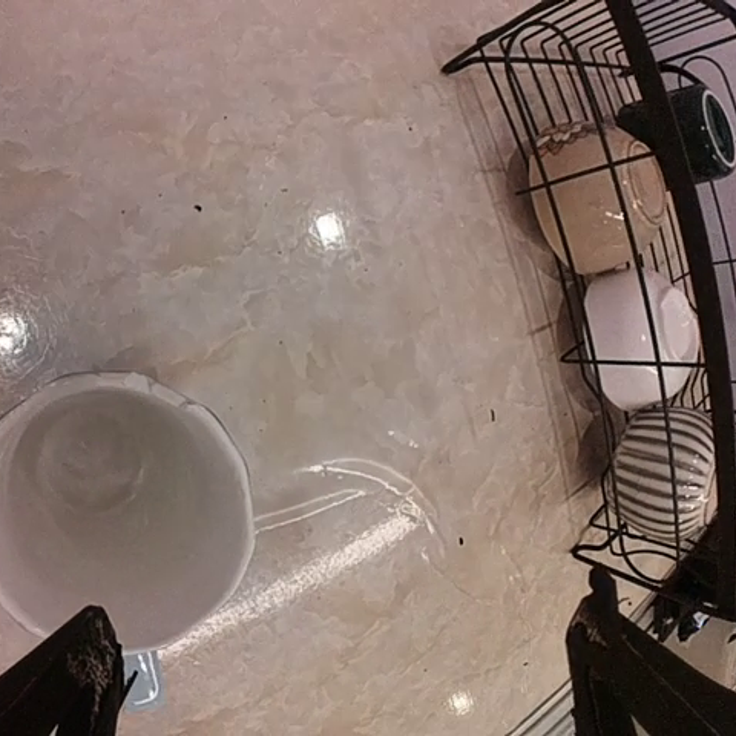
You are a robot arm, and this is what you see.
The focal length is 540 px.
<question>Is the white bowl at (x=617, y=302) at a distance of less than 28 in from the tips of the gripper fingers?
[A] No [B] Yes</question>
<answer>B</answer>
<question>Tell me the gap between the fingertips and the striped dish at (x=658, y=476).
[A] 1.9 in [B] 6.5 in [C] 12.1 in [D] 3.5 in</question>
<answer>C</answer>
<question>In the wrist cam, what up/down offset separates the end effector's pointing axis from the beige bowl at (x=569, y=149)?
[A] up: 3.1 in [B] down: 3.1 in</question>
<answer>A</answer>
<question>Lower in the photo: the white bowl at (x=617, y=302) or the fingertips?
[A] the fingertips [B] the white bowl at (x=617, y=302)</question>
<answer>A</answer>
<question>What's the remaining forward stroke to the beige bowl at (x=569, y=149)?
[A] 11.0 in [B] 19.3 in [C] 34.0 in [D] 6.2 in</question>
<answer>A</answer>
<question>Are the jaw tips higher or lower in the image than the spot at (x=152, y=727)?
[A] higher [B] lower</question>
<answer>A</answer>
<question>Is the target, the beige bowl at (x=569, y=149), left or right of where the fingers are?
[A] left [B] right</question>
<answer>B</answer>
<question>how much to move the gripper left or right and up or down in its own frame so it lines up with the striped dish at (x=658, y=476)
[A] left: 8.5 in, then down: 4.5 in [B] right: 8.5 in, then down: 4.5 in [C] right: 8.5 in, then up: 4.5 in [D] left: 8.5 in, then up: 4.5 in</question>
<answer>B</answer>
